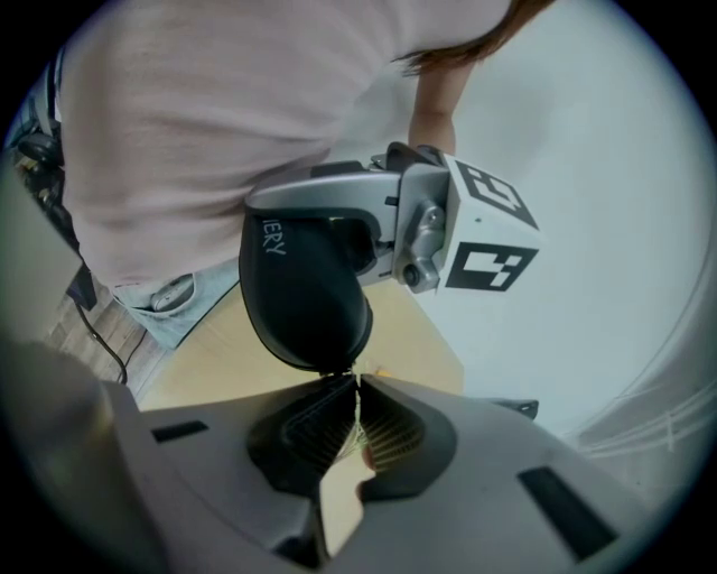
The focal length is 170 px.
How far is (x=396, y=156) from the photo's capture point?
0.121 meters

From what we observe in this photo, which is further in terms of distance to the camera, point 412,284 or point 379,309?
point 379,309

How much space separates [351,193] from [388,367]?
411mm

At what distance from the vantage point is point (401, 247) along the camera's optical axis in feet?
0.434

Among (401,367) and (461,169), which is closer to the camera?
(461,169)

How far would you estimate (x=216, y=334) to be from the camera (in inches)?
7.76

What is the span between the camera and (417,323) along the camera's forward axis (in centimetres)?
57.5

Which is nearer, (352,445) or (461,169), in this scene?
(461,169)

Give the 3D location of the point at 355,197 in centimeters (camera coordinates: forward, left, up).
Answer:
(10.8, 0.2, 6.4)

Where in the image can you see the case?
[304,304]

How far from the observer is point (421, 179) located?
99mm

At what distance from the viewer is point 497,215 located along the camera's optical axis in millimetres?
80

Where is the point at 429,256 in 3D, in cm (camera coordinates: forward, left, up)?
(12.6, -5.5, 2.7)

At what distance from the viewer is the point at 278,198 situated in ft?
0.333

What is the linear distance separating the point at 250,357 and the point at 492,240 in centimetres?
31.4

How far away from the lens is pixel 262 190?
98mm

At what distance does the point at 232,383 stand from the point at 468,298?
665 millimetres
